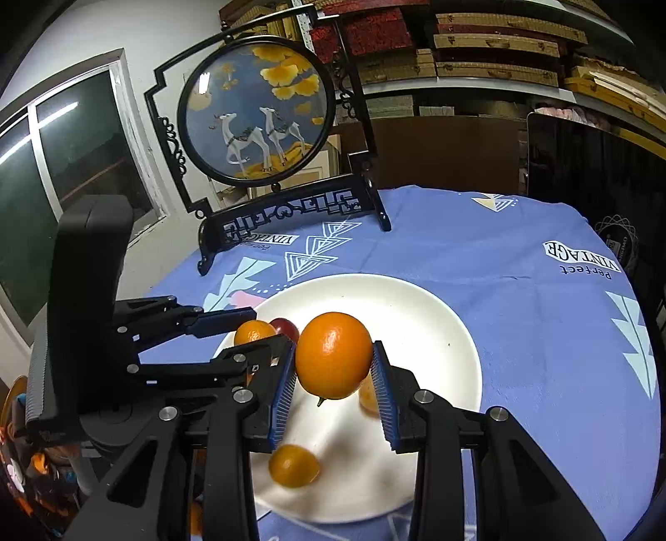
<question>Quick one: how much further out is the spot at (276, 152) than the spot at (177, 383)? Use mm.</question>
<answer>320</answer>
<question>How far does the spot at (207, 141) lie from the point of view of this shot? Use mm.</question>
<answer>394</answer>
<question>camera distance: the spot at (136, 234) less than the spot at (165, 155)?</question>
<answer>No</answer>
